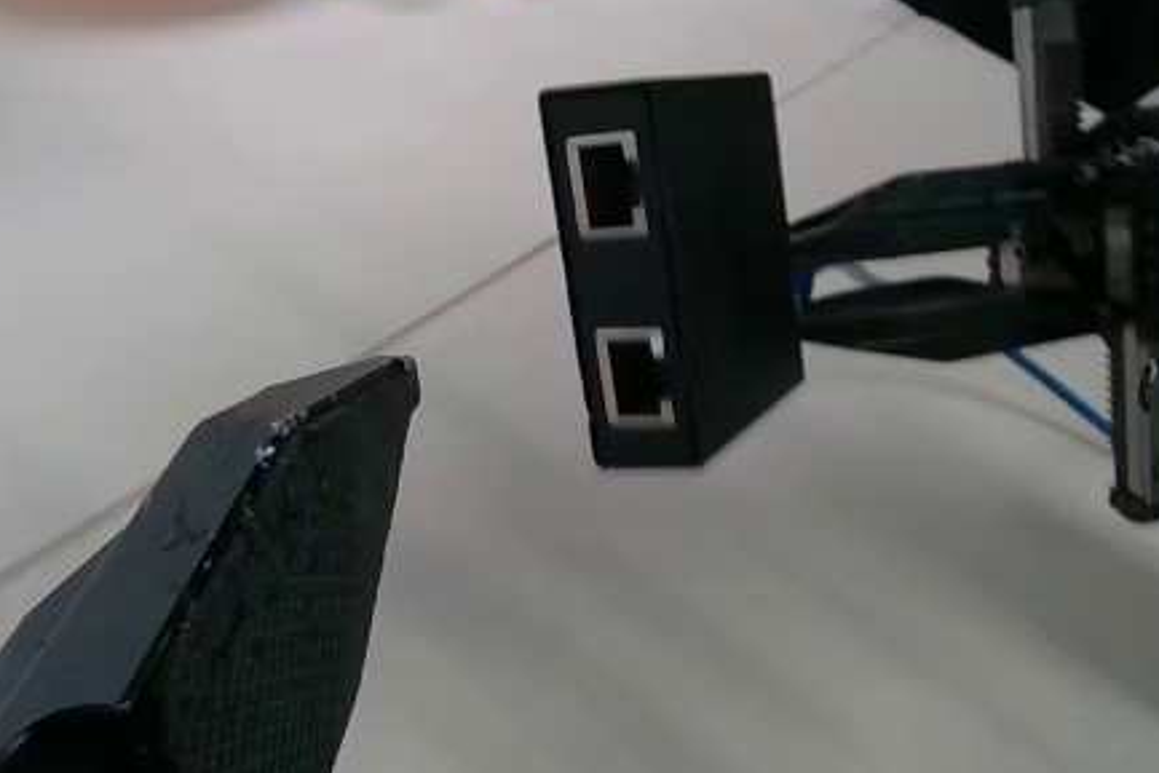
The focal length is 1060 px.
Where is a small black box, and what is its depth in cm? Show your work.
Position in the image: (667, 175)
Opposite edges: (654, 81), (700, 464)
Apparent size = √((700 − 654)² + (464 − 81)²) = 386 px
Actual size ≈ 5.5 cm
Depth = focal length × actual size ÷ apparent size = 1060 × 5.5 ÷ 386 = 15.1 cm
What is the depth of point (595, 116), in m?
0.15
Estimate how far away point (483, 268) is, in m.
0.34
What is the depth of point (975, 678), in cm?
26.1
